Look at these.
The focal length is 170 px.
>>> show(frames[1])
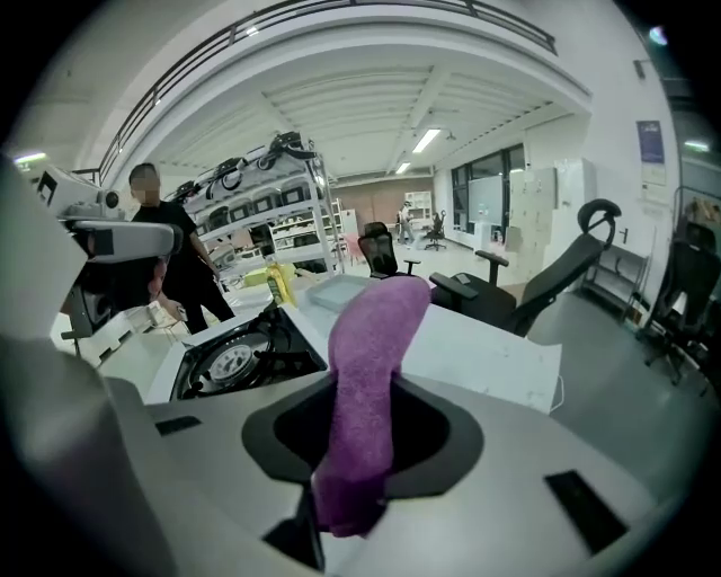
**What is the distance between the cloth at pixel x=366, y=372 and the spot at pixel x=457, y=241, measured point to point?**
approximately 591cm

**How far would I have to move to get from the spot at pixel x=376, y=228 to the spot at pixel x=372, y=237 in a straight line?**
approximately 13cm

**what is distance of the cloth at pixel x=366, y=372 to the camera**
approximately 9cm

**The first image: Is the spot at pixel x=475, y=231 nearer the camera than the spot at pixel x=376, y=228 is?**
no

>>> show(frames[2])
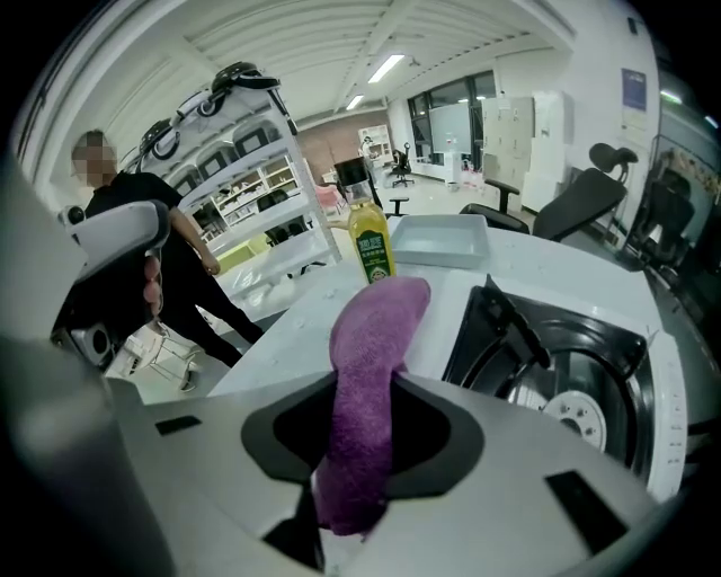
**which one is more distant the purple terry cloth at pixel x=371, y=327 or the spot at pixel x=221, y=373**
the spot at pixel x=221, y=373

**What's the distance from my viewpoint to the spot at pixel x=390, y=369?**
approximately 9cm

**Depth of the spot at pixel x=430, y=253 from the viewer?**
approximately 28cm

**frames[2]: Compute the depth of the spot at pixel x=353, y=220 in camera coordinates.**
approximately 19cm

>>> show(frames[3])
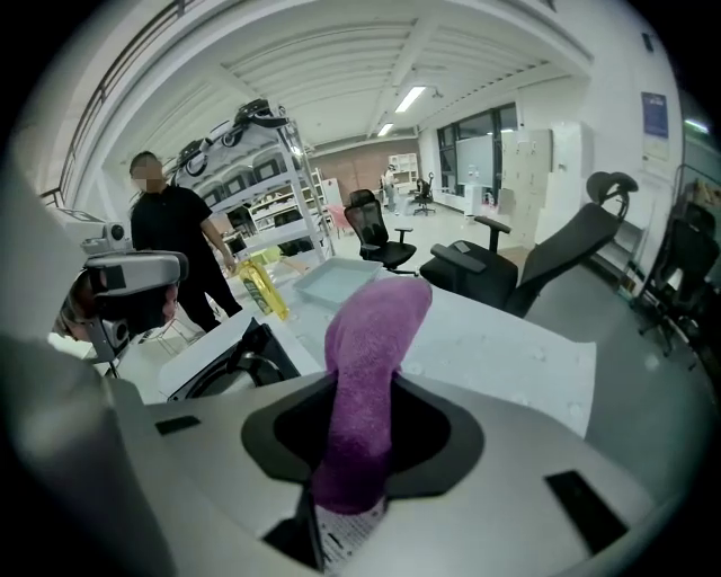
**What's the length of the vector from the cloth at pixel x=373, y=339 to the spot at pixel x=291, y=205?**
approximately 689cm

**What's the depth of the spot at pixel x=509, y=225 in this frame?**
approximately 218cm

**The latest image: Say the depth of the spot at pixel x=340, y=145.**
approximately 447cm

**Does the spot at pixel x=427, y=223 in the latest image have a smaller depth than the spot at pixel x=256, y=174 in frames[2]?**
yes

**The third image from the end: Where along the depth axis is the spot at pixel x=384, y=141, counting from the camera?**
approximately 302cm

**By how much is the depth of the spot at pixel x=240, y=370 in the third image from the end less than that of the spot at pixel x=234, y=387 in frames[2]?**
4cm

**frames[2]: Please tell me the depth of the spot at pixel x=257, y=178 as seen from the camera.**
approximately 450cm

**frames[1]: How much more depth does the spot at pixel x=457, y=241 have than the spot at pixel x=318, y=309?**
approximately 448cm

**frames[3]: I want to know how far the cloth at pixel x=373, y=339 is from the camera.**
approximately 9cm

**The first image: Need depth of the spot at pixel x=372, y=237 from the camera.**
approximately 202cm

